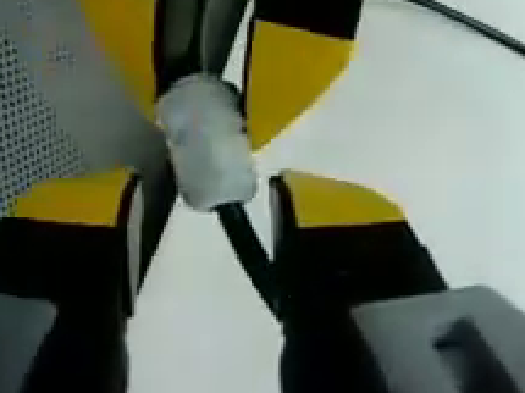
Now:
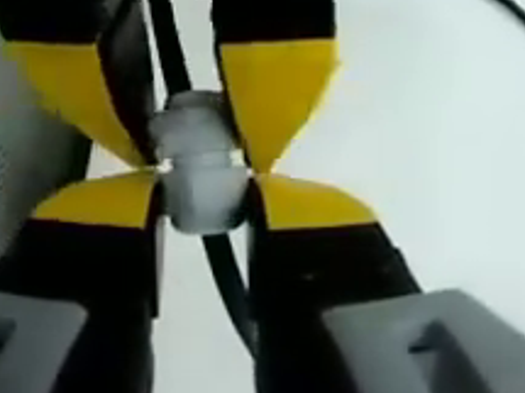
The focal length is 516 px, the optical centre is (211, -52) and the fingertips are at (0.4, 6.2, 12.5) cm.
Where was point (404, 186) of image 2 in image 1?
[455, 240]
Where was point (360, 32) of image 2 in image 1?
[433, 104]
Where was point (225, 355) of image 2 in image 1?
[254, 350]
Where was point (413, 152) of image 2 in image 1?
[465, 217]
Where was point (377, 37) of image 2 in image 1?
[445, 104]
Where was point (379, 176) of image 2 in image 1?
[428, 220]
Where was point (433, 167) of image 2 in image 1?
[482, 232]
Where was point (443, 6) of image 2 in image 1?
[514, 86]
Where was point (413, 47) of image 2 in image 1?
[479, 118]
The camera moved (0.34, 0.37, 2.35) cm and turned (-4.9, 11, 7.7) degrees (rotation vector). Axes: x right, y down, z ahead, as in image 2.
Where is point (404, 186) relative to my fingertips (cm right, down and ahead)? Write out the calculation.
Same point in image 1: (455, 240)
Lens distortion: too large to triangulate
Depth ≈ 22.3 cm
Right of the camera ≈ 9.6 cm
Down from the camera ≈ 11.8 cm
Offset = (right, down, depth) − fingertips = (9.6, 11.8, 22.3) − (0.4, 6.2, 12.5) = (9.2, 5.6, 9.8) cm
Between the fingers? no
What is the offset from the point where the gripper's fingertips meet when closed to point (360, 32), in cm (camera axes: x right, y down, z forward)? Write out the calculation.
Same point in image 1: (433, 104)
Lens distortion: too large to triangulate
Depth ≈ 27.7 cm
Right of the camera ≈ 8.3 cm
Down from the camera ≈ 4.7 cm
Offset = (right, down, depth) − fingertips = (8.3, 4.7, 27.7) − (0.4, 6.2, 12.5) = (7.9, -1.5, 15.2) cm
Between the fingers? no
